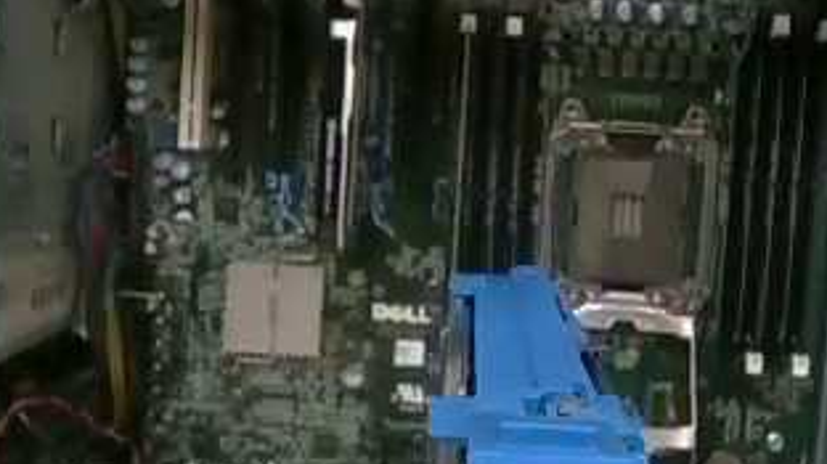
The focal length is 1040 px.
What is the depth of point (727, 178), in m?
0.469
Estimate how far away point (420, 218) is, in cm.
47.5
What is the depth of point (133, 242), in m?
0.474
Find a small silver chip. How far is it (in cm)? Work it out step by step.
Position in the image: (276, 300)
Edges: (226, 308), (322, 308)
Apparent span = 322 - 226 = 96 px
Actual span ≈ 4.4 cm
Depth = focal length × actual span / apparent span = 1040 × 4.4 / 96 = 47.7 cm
